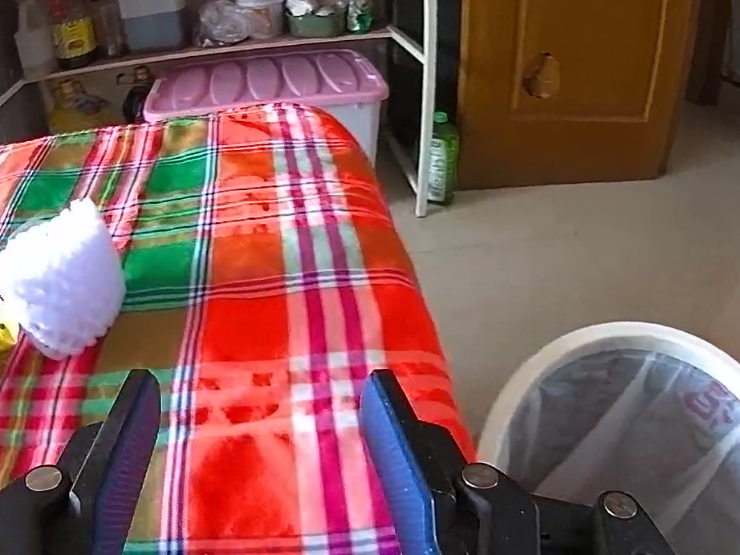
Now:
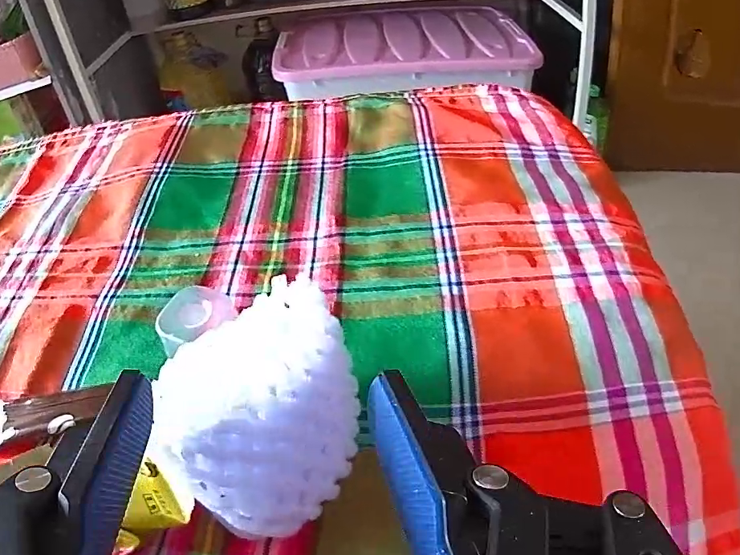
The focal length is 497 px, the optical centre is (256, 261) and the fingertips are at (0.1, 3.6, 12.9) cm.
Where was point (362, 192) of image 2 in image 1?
[161, 179]
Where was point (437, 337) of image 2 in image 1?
[188, 252]
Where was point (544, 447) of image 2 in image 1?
[246, 306]
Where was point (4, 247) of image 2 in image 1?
out of view
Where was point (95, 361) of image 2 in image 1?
out of view
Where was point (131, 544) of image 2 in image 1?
out of view
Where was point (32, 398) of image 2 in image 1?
out of view
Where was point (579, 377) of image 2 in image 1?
[282, 267]
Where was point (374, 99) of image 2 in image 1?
[184, 119]
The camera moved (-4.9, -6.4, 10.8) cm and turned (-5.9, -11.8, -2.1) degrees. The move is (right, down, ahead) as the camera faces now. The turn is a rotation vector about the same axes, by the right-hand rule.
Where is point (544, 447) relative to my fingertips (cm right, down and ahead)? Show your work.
Match in image 1: (246, 306)
Lens distortion: too large to triangulate
Estimated depth ≈ 13.5 cm
Right of the camera ≈ 9.5 cm
Down from the camera ≈ 6.2 cm
Offset = (right, down, depth) - fingertips = (9.5, 6.2, 13.5) - (0.1, 3.6, 12.9) = (9.4, 2.6, 0.6) cm
Between the fingers? no
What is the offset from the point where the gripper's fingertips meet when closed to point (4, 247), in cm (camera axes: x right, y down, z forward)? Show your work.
Match in image 1: out of view, so can't triangulate
Estimated depth ≈ 28.8 cm
Right of the camera ≈ -16.1 cm
Down from the camera ≈ -0.9 cm
Offset = (right, down, depth) - fingertips = (-16.1, -0.9, 28.8) - (0.1, 3.6, 12.9) = (-16.2, -4.5, 15.9) cm
Between the fingers? no
